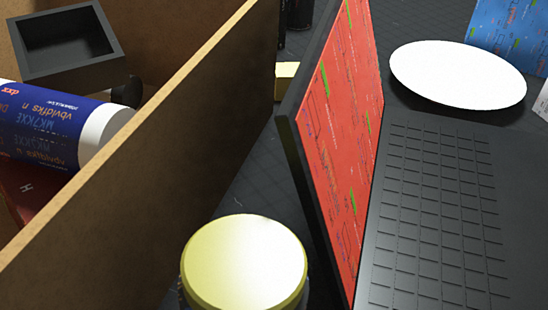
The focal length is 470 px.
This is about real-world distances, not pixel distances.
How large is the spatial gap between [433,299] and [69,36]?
437 millimetres

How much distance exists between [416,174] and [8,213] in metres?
0.398

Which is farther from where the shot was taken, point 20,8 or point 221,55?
point 20,8

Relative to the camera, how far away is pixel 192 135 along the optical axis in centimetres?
35.1

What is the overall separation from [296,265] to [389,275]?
186 mm

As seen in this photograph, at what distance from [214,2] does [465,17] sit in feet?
1.732

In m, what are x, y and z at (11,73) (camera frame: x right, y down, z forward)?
(-0.306, -0.095, 0.546)

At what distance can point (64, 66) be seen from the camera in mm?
419

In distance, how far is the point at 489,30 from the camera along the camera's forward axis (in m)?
0.678

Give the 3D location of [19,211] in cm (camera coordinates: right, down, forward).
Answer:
(-18.3, 4.1, 33.7)

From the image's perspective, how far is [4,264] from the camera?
194 mm

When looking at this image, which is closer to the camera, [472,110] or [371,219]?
[371,219]

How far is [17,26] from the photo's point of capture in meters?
0.461

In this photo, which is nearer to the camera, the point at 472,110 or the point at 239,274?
the point at 239,274

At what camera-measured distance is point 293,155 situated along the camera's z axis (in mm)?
260

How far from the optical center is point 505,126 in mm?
583

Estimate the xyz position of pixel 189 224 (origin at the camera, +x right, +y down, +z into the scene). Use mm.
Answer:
(-71, 58, 390)

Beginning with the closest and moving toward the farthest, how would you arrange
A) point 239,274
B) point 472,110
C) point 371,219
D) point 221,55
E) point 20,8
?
point 239,274
point 221,55
point 371,219
point 20,8
point 472,110

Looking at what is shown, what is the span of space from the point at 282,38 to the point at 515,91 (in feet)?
1.070

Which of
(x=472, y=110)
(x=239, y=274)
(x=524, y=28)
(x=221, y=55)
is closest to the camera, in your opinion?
(x=239, y=274)

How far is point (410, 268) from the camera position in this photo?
395 mm

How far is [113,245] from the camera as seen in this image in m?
0.275

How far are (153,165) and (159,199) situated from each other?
0.032m
